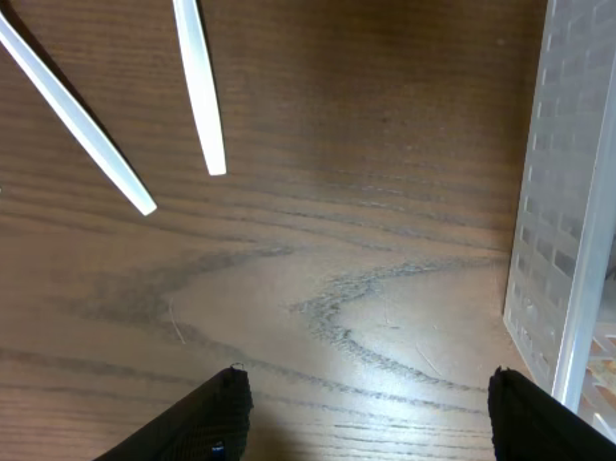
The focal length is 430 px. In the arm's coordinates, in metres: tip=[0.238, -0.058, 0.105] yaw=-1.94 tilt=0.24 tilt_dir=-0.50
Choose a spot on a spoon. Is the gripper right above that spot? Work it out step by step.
Spoon: pixel (103, 148)
Spot straight below the gripper: (356, 256)
Error right in the picture ≈ -0.115 m
Error up in the picture ≈ 0.052 m
Picture right, in the arm's axes = (cos(yaw), sin(yaw)) = (cos(-1.94), sin(-1.94)) = (-0.361, -0.933)
Picture up, in the arm's axes = (-sin(yaw), cos(yaw)) = (0.933, -0.361)
Move = error right · picture right + error up · picture up = -0.115 · (-0.361, -0.933) + 0.052 · (0.933, -0.361) = (0.090, 0.089) m
New position = tip + move = (0.238, -0.058) + (0.090, 0.089) = (0.328, 0.031) m
Length of the move = √(0.090² + 0.089²) = 0.127 m
Lined up (within 0.02 m)? 0.127 ≥ 0.02, so no
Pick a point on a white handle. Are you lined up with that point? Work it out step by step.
White handle: pixel (192, 35)
Spot straight below the gripper: (356, 256)
Error right in the picture ≈ -0.071 m
Error up in the picture ≈ 0.099 m
Picture right, in the arm's axes = (cos(yaw), sin(yaw)) = (cos(-1.94), sin(-1.94)) = (-0.361, -0.933)
Picture up, in the arm's axes = (-sin(yaw), cos(yaw)) = (0.933, -0.361)
Move = error right · picture right + error up · picture up = -0.071 · (-0.361, -0.933) + 0.099 · (0.933, -0.361) = (0.118, 0.031) m
New position = tip + move = (0.238, -0.058) + (0.118, 0.031) = (0.356, -0.027) m
Length of the move = √(0.118² + 0.031²) = 0.122 m
Lined up (within 0.02 m)? 0.122 ≥ 0.02, so no
